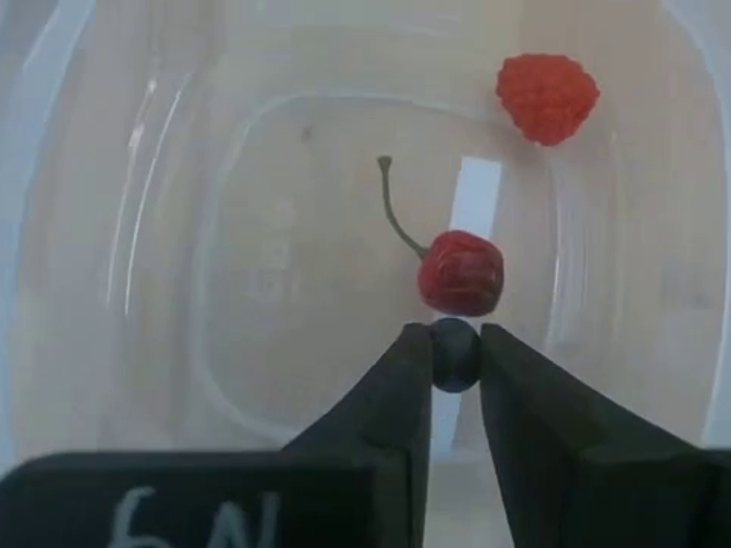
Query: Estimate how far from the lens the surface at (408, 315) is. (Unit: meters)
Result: The surface at (408, 315) sits 0.145 m from the camera.
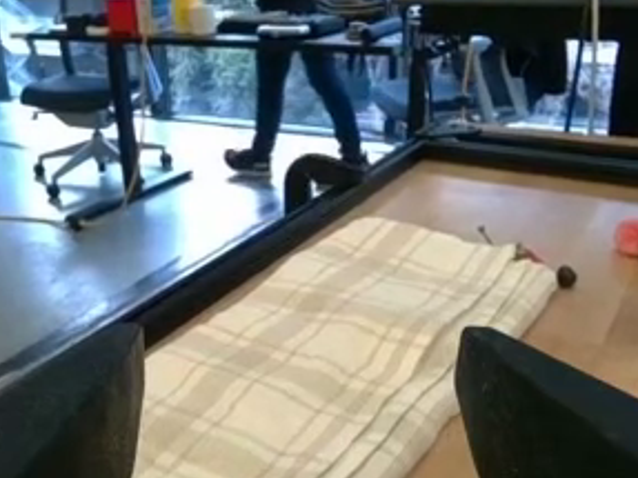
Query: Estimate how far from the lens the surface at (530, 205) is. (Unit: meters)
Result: The surface at (530, 205) sits 0.673 m from the camera.
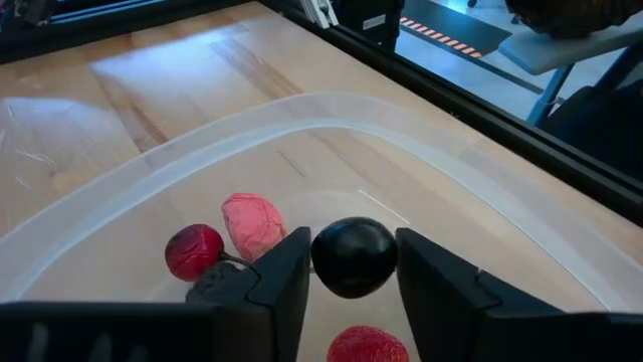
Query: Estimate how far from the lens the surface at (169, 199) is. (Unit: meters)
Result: The surface at (169, 199) sits 0.176 m from the camera.
